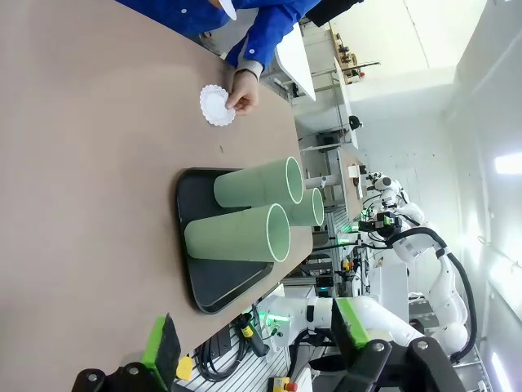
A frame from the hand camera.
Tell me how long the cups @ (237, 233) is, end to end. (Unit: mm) 170mm
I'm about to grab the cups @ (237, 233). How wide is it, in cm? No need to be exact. 7cm
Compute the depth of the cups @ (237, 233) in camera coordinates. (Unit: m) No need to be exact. 0.42m
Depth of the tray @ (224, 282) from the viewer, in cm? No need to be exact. 56cm
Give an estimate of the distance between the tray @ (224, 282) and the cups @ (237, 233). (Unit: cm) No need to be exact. 19cm
